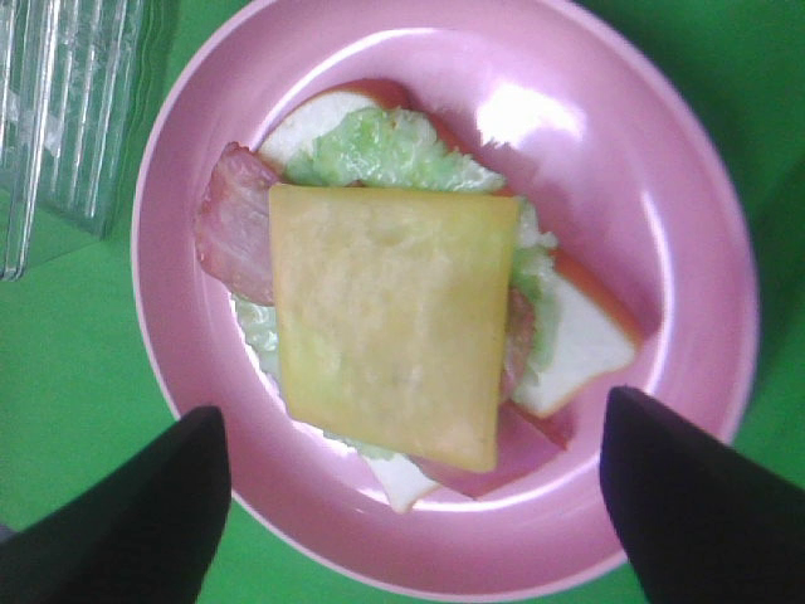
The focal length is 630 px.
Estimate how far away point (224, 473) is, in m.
0.117
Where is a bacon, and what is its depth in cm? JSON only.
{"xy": [233, 252], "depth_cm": 22.3}
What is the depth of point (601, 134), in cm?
18.7
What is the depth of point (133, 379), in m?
0.301
